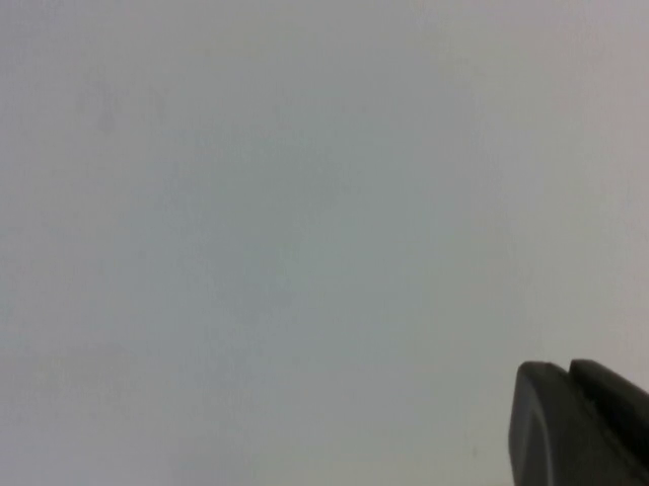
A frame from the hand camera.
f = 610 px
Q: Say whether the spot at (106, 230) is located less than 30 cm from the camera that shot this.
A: No.
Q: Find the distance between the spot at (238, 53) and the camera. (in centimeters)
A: Around 35.8 cm.
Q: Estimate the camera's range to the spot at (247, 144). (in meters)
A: Looks like 0.363 m.
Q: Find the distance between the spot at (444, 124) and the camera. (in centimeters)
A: Maybe 36.4 cm.
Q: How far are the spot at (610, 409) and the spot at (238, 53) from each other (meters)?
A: That's roughly 0.314 m.
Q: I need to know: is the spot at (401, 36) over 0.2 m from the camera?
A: Yes.
